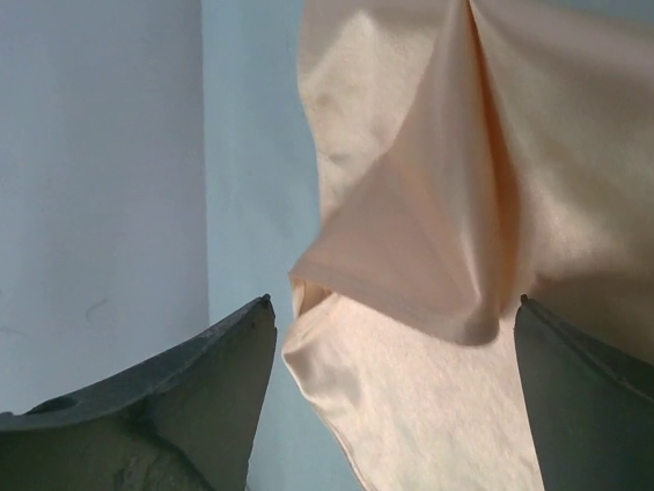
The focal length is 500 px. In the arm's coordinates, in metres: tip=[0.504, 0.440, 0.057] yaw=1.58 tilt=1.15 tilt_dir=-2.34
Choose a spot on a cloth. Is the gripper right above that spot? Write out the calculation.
Cloth: pixel (617, 168)
Going straight down, the gripper lands at: (441, 297)
Gap right in the image: about 0.047 m
Gap up in the image: about 0.043 m
Image right, in the arm's axes = (cos(yaw), sin(yaw)) = (cos(1.58), sin(1.58)) = (-0.009, 1.000)
Image up, in the arm's axes = (-sin(yaw), cos(yaw)) = (-1.000, -0.009)
Move = gap right * image right + gap up * image up = 0.047 * (-0.009, 1.000) + 0.043 * (-1.000, -0.009) = (-0.043, 0.047) m
Goal = tip + move = (0.504, 0.440) + (-0.043, 0.047) = (0.461, 0.487) m
Length of the move = sqrt((-0.043)^2 + 0.047^2) = 0.064 m
Lined up (within 0.02 m)? 0.064 >= 0.02, so no
